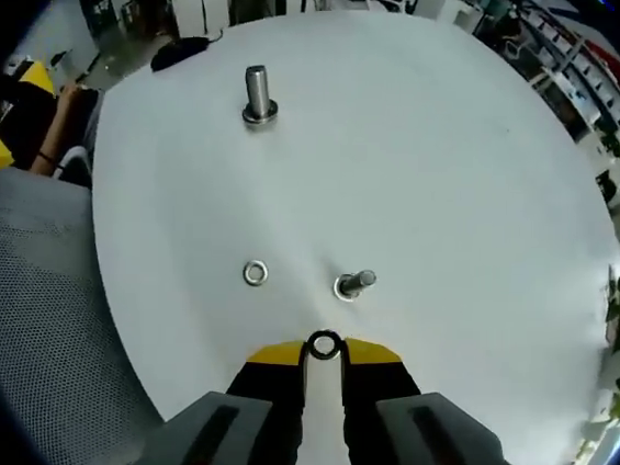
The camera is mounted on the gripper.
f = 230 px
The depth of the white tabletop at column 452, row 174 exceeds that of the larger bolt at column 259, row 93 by 1.3 in.
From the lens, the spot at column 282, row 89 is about 9.2 in away.
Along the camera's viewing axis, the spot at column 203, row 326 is 6.0 in out.
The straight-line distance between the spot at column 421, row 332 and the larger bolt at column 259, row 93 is 9.5 in.
